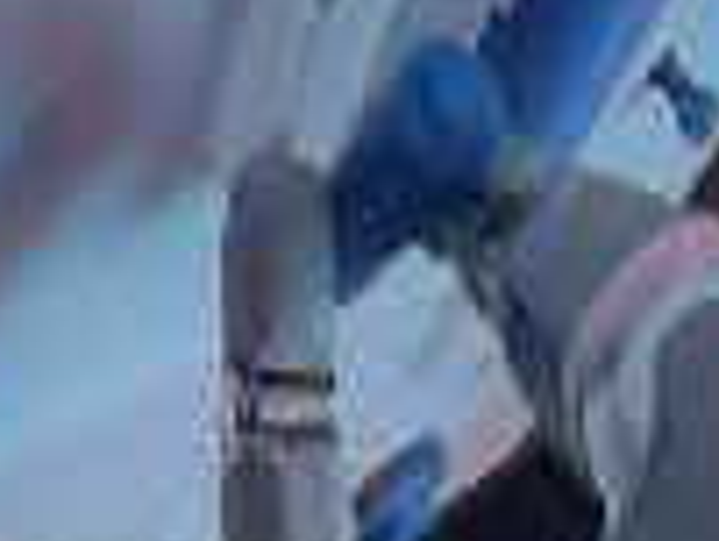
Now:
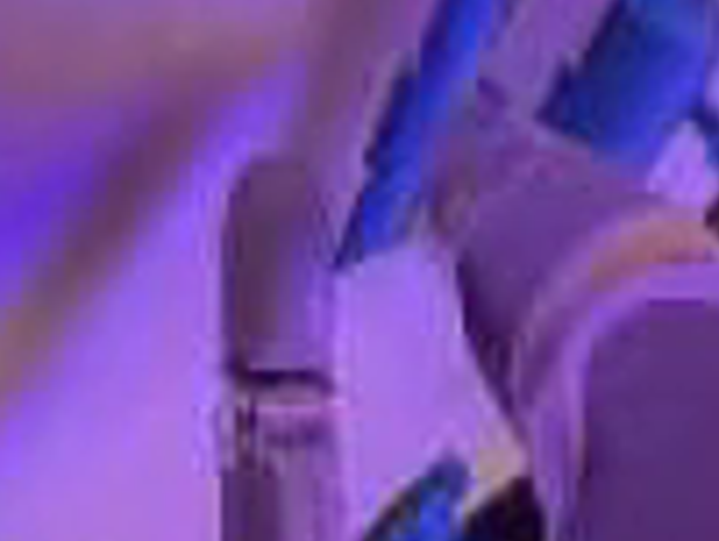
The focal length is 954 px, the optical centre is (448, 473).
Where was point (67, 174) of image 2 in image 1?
out of view
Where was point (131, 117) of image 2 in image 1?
[38, 76]
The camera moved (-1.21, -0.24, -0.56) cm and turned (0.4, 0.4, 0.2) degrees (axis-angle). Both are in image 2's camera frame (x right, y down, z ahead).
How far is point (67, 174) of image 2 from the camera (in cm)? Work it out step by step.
Match in image 1: out of view, so can't triangulate
Depth by eye ≈ 11.5 cm
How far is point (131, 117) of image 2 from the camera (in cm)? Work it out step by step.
Match in image 1: (38, 76)
Lens distortion: too large to triangulate
Depth by eye ≈ 11.7 cm
